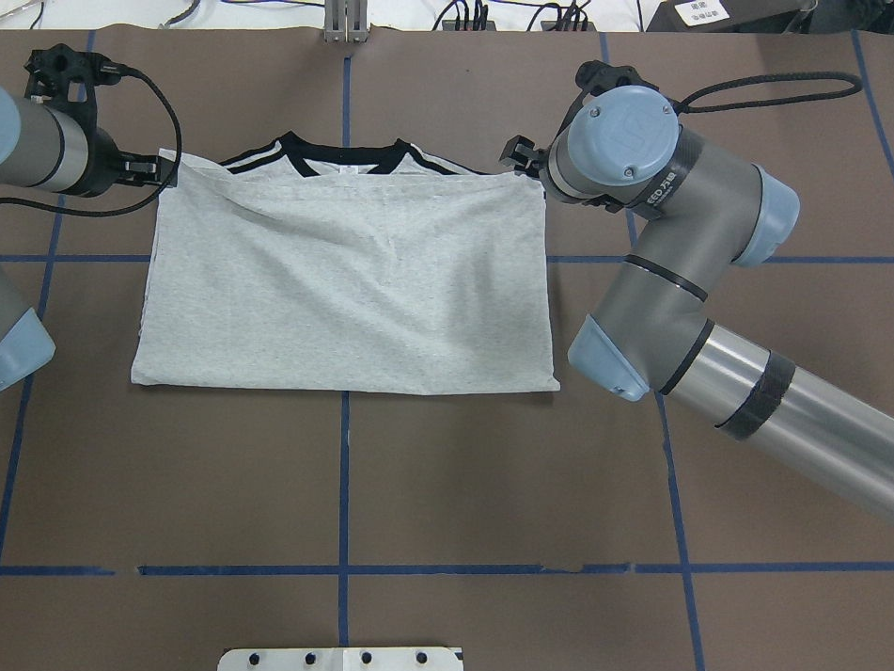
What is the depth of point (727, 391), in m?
0.529
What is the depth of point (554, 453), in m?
0.809
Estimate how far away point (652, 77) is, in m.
1.018
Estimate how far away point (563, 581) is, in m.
0.759
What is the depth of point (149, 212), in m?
0.927
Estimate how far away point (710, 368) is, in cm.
53.3
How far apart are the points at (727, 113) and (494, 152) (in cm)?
36.1
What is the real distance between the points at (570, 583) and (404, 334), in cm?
35.1
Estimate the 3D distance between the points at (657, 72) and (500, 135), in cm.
27.9
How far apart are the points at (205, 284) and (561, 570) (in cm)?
56.3
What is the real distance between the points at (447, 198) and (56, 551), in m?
0.668
